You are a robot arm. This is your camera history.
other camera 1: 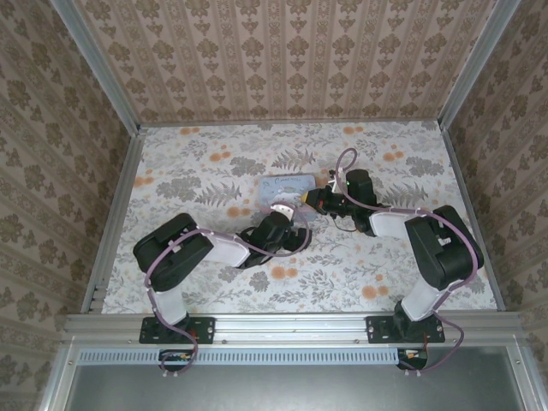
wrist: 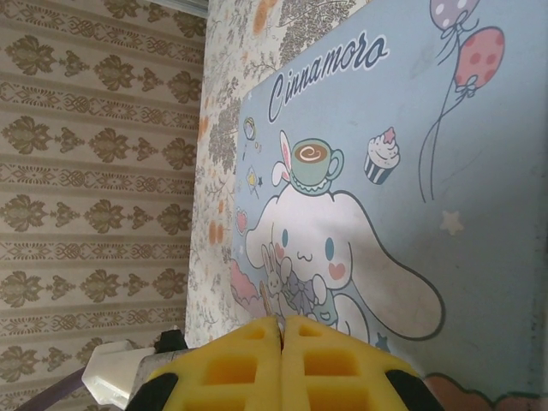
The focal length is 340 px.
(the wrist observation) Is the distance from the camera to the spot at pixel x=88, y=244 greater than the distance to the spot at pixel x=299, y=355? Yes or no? Yes.
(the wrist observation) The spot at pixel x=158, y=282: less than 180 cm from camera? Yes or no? Yes.
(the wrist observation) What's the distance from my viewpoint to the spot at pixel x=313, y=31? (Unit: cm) 28.3 cm.
